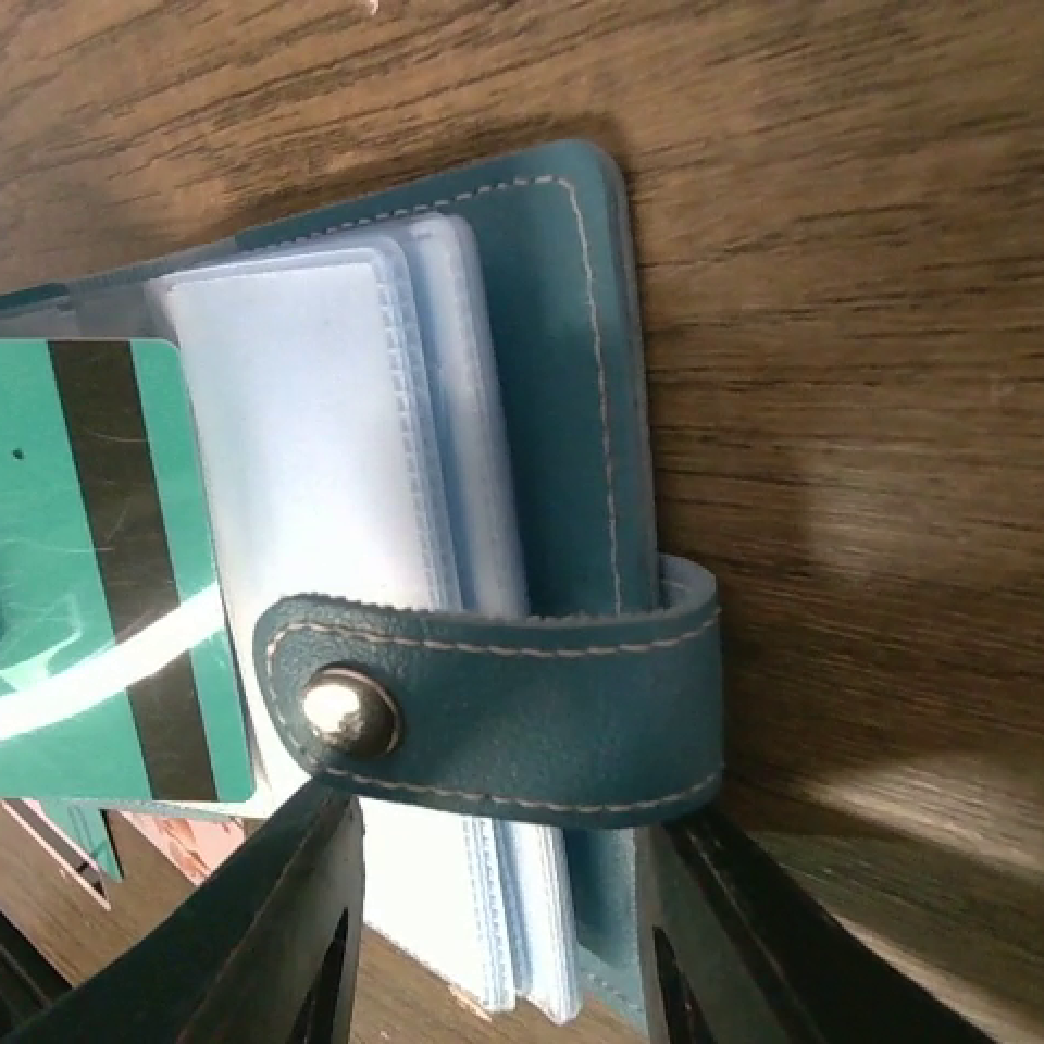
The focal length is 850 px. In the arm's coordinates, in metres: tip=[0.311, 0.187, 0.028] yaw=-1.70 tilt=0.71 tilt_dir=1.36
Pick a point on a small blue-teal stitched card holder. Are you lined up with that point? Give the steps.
Small blue-teal stitched card holder: pixel (555, 370)
Going straight down, the gripper lands at: (499, 828)
Offset right in the picture ≈ 0.000 m
Offset up in the picture ≈ 0.050 m
Picture right, in the arm's axes = (cos(yaw), sin(yaw)) = (cos(-1.70), sin(-1.70)) = (-0.129, -0.992)
Picture up, in the arm's axes = (-sin(yaw), cos(yaw)) = (0.992, -0.129)
Move = offset right * picture right + offset up * picture up = 0.000 * (-0.129, -0.992) + 0.050 * (0.992, -0.129) = (0.050, -0.006) m
Target = tip + move = (0.311, 0.187) + (0.050, -0.006) = (0.361, 0.181) m
Distance to move = sqrt(0.050^2 + (-0.006)^2) = 0.050 m
Lined up (within 0.02 m)? 0.050 >= 0.02, so no
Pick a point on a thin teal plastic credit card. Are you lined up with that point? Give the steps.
Thin teal plastic credit card: pixel (11, 501)
Going straight down, the gripper lands at: (499, 828)
Offset right in the picture ≈ -0.088 m
Offset up in the picture ≈ 0.022 m
Picture right, in the arm's axes = (cos(yaw), sin(yaw)) = (cos(-1.70), sin(-1.70)) = (-0.129, -0.992)
Picture up, in the arm's axes = (-sin(yaw), cos(yaw)) = (0.992, -0.129)
Move = offset right * picture right + offset up * picture up = -0.088 * (-0.129, -0.992) + 0.022 * (0.992, -0.129) = (0.033, 0.084) m
Target = tip + move = (0.311, 0.187) + (0.033, 0.084) = (0.344, 0.271) m
Distance to move = sqrt(0.033^2 + 0.084^2) = 0.090 m
Lined up (within 0.02 m)? 0.090 >= 0.02, so no
